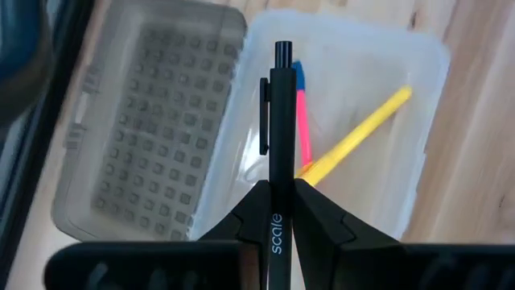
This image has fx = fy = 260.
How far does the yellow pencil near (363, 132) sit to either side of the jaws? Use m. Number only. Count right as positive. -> 0.065
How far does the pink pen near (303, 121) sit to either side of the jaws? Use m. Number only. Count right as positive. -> 0.024
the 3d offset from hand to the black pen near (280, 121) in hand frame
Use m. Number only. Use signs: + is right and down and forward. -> -0.002, -0.032, -0.003
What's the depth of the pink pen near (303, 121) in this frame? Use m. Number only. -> 0.201
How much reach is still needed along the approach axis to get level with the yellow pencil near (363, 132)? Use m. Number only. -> 0.085
